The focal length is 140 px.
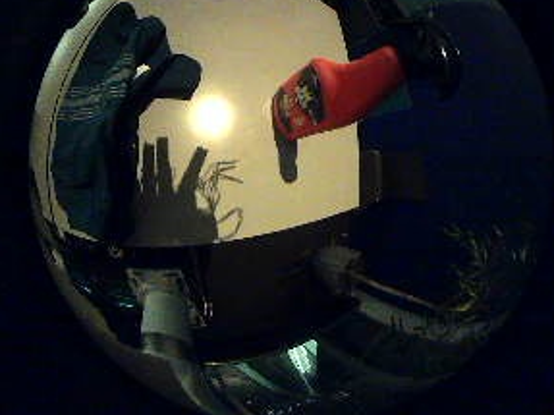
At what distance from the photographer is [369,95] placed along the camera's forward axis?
3.61 inches

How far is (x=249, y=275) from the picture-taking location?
1.32m

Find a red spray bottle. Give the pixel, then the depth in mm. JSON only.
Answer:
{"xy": [336, 91], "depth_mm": 114}

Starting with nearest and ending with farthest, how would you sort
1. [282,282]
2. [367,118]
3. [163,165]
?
[163,165], [367,118], [282,282]

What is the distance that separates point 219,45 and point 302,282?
1.93 m

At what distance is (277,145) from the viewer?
0.25 meters

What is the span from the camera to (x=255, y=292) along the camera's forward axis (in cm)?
139.6

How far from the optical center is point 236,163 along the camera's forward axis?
0.23 meters

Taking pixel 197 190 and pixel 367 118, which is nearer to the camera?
pixel 197 190

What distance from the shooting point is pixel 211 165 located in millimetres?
212

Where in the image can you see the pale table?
(255, 29)

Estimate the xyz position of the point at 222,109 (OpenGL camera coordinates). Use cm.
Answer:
(-9.4, 15.3, -19.5)

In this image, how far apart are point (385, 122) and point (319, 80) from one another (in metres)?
1.37

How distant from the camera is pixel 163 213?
0.20 m

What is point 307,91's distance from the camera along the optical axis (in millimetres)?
143

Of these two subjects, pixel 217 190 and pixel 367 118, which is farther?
pixel 367 118

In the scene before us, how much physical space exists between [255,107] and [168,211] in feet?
0.74

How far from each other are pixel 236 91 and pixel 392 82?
0.23 metres

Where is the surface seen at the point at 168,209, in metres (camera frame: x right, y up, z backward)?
(-0.164, -0.013, -0.198)
